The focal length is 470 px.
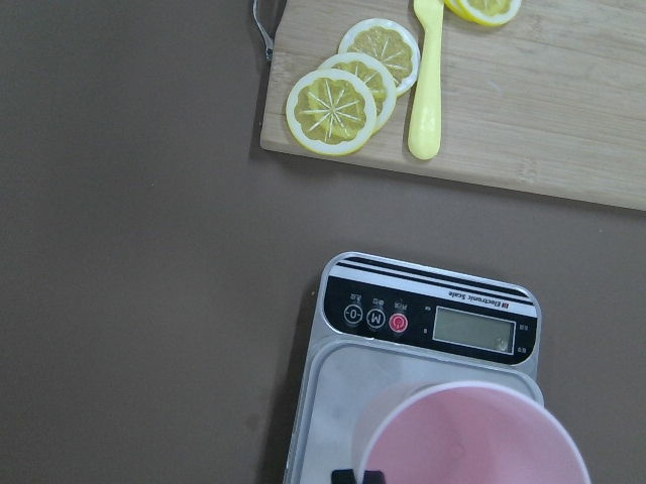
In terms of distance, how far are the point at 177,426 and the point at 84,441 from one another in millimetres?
54

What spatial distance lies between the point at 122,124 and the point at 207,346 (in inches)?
6.13

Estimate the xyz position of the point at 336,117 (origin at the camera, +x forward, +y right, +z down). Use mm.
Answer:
(304, 9, -83)

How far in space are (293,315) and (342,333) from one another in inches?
1.50

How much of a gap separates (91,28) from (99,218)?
131 millimetres

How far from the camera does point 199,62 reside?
1.059 feet

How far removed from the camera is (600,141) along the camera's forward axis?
1.112 feet

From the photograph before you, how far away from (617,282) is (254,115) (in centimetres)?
28.7

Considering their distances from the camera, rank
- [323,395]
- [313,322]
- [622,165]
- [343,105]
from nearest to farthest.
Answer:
[323,395]
[313,322]
[343,105]
[622,165]

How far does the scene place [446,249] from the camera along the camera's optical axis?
0.327m

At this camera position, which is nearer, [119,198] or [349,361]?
[349,361]

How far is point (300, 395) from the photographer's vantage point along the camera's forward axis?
0.273 meters

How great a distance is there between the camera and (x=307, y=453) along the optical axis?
25.8 centimetres

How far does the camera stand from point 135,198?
0.303 metres

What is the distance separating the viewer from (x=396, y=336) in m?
0.290

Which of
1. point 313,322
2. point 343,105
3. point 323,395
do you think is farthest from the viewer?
point 343,105

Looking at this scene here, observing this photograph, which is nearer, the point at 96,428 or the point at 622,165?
the point at 96,428

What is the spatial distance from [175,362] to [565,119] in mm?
316

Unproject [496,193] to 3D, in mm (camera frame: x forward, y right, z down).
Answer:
(339, 125, -37)

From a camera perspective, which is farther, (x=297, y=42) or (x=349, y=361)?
(x=297, y=42)

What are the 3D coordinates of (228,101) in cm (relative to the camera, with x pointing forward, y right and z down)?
(32.2, -6.5, -9.8)

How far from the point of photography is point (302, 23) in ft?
1.047

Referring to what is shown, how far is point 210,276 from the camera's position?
0.302 meters
